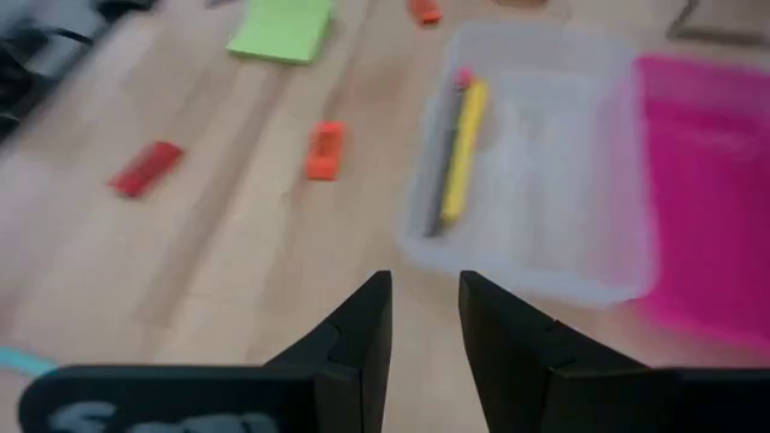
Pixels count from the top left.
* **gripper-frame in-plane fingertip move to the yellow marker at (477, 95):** 60 millimetres to the right / 38 millimetres up
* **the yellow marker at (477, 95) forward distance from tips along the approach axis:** 222 millimetres
